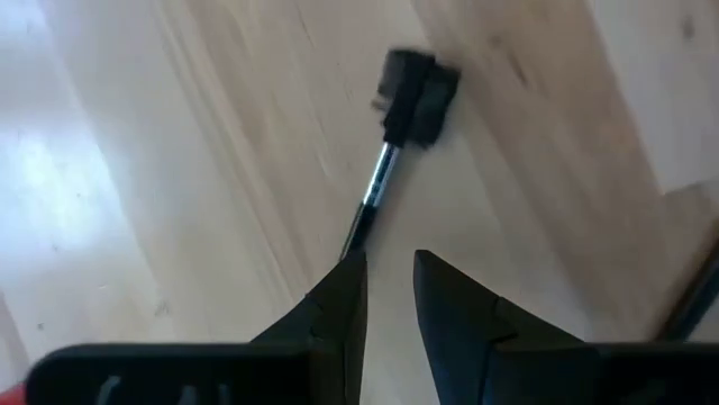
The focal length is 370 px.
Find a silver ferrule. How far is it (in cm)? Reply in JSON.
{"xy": [390, 151], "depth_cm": 11.6}
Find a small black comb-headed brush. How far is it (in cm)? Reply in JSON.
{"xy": [418, 83], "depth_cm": 11.0}
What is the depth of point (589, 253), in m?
0.106
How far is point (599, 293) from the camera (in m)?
0.106
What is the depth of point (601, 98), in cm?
10.1
